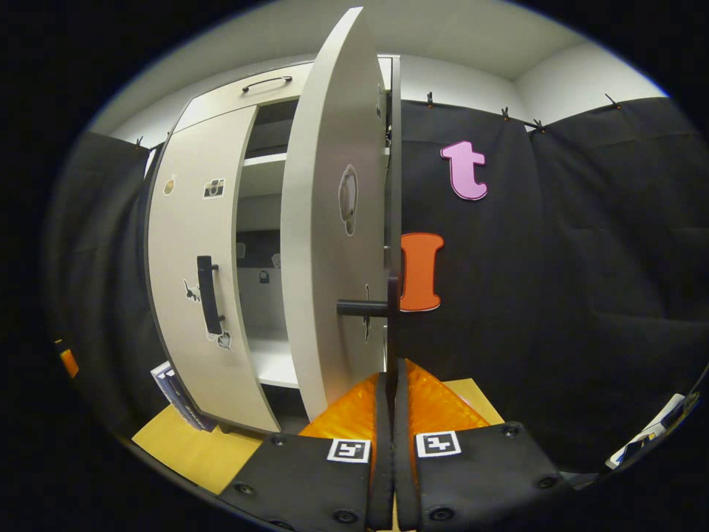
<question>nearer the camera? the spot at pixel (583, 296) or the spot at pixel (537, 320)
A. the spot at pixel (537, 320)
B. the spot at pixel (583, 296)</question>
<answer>B.</answer>
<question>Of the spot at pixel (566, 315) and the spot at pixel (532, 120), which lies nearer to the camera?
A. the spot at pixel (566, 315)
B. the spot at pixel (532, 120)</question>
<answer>A.</answer>
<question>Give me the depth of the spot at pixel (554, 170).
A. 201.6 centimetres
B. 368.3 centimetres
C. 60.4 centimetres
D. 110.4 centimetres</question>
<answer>C.</answer>
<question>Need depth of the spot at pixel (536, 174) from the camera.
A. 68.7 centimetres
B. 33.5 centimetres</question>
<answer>A.</answer>
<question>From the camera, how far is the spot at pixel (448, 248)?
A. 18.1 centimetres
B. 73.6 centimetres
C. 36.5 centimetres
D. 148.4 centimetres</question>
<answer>B.</answer>
